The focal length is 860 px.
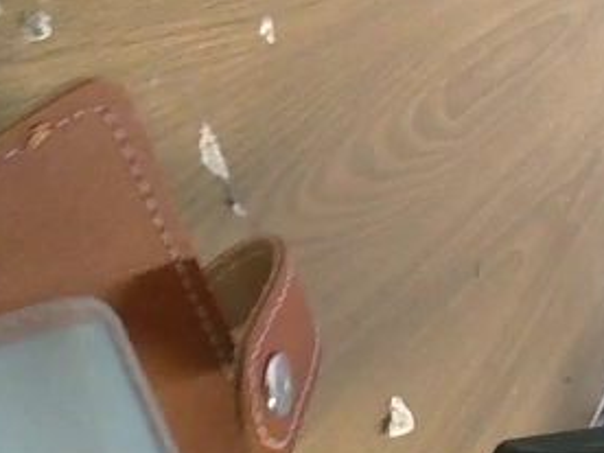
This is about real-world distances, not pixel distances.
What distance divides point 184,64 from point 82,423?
110 millimetres

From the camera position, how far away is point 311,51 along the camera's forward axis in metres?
0.22

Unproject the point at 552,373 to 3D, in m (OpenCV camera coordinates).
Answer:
(0.113, 0.066, 0.379)

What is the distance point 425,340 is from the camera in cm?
26.9

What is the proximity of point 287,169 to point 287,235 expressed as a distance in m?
0.02

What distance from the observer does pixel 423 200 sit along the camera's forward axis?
0.884 ft

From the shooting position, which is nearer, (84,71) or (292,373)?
(292,373)

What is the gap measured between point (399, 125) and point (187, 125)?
94 millimetres

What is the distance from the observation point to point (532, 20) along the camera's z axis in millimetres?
359

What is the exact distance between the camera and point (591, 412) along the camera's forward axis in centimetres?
43.3

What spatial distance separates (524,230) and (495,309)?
45 mm

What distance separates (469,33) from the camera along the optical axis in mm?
302

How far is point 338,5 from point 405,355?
0.10m

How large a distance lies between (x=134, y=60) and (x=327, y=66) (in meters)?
0.07

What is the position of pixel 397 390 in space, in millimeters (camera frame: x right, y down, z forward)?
(29, 49, 252)

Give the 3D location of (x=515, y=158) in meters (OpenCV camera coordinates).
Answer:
(0.084, -0.026, 0.340)

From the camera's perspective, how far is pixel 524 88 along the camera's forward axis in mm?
351

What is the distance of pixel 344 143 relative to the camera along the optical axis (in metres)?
0.23

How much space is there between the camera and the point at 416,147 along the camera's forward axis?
266 mm
